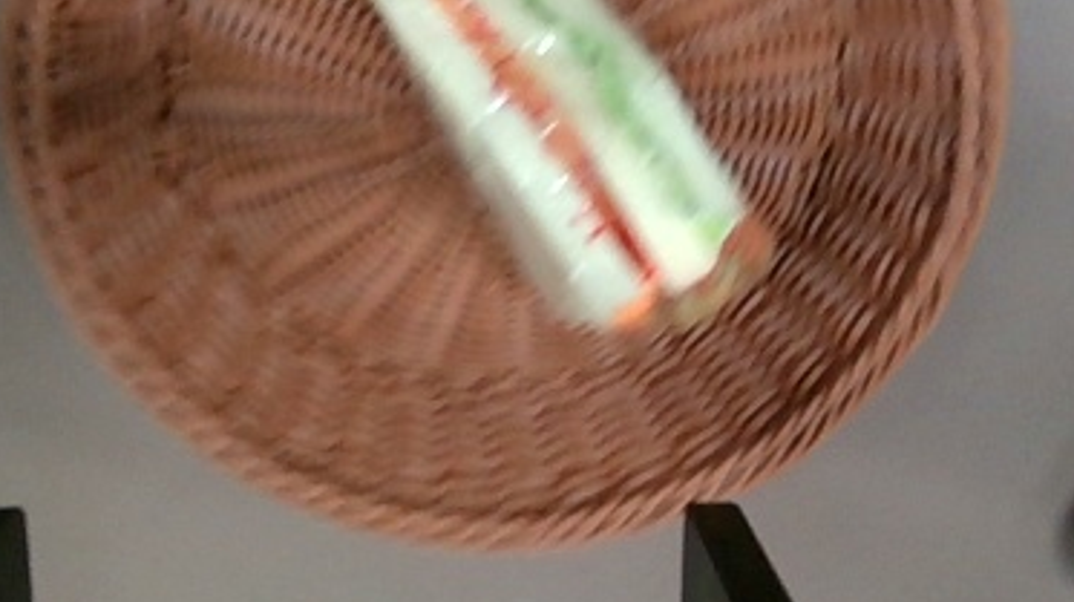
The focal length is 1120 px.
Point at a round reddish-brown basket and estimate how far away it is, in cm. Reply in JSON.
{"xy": [263, 228], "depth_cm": 38.2}
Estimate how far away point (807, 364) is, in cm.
36.6
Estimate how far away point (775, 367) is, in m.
0.37
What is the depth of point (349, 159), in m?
0.37
